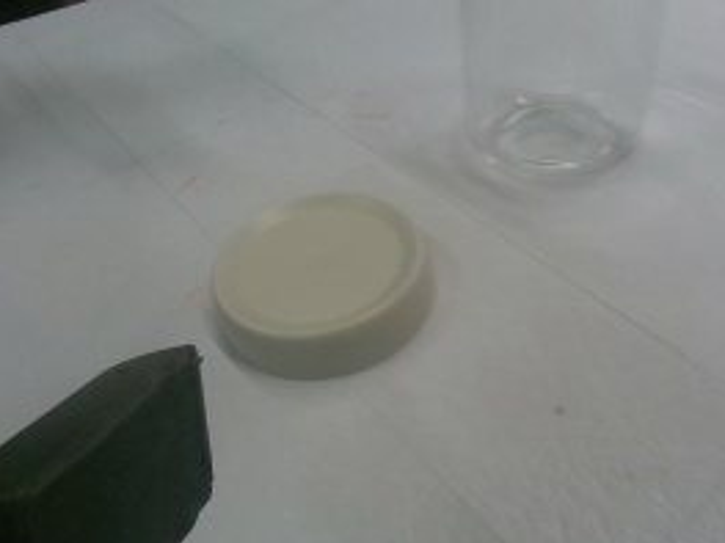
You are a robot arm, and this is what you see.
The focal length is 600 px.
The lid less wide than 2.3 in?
no
